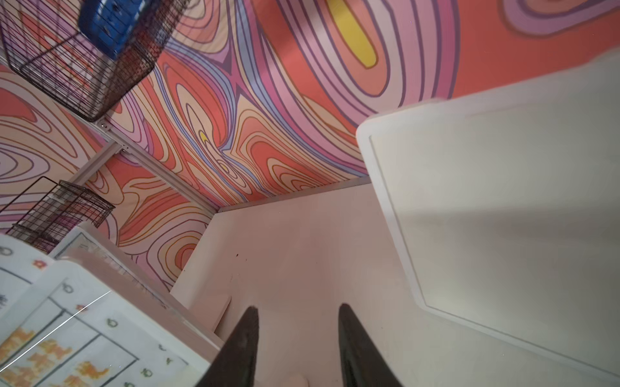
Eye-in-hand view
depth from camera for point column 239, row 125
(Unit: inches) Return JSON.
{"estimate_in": 20.1}
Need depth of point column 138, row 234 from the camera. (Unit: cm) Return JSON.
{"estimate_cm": 71.1}
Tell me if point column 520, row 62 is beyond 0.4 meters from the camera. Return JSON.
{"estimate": false}
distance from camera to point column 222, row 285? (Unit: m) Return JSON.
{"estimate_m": 0.532}
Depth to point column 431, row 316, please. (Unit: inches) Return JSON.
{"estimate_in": 9.8}
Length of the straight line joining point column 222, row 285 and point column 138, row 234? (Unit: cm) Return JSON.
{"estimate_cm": 39.4}
